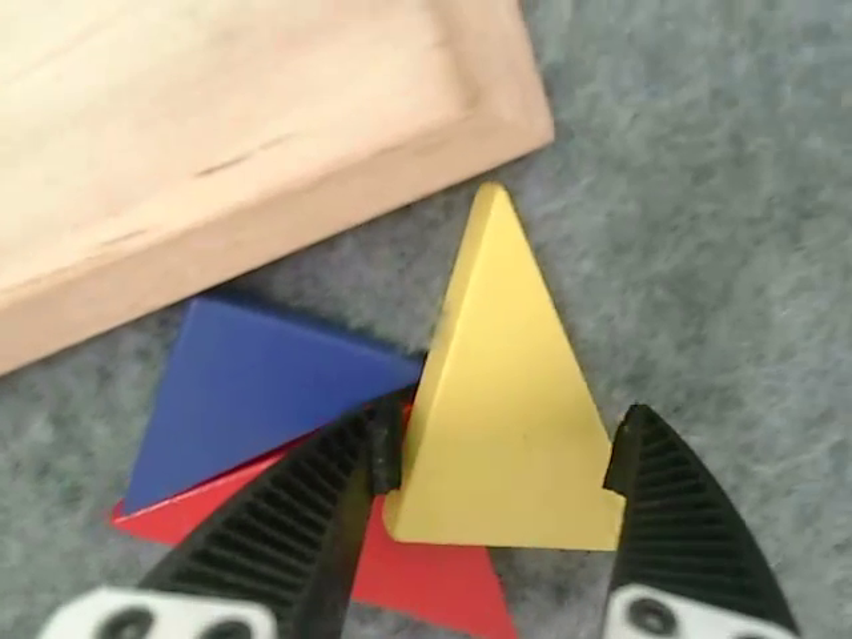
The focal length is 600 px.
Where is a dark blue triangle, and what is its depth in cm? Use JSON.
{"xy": [258, 376], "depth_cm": 11.3}
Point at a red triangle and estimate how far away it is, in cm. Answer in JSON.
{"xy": [445, 586], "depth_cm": 13.9}
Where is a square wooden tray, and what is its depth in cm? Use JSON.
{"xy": [191, 140], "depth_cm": 10.1}
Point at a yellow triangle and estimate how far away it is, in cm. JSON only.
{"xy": [507, 442], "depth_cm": 12.0}
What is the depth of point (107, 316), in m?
0.105
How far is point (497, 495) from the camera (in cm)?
12.4
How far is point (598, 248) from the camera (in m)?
0.121
